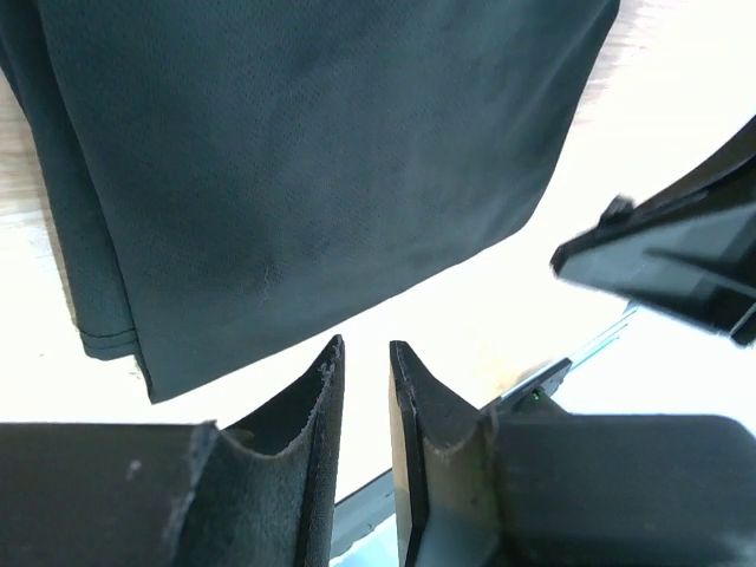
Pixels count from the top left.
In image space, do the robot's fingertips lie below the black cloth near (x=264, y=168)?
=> Yes.
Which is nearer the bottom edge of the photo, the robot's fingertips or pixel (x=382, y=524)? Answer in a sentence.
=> Pixel (x=382, y=524) is closer to the bottom edge than the robot's fingertips.
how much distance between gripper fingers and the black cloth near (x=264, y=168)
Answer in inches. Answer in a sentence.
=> The distance separating the black cloth near (x=264, y=168) from the fingertips is 2.7 in.
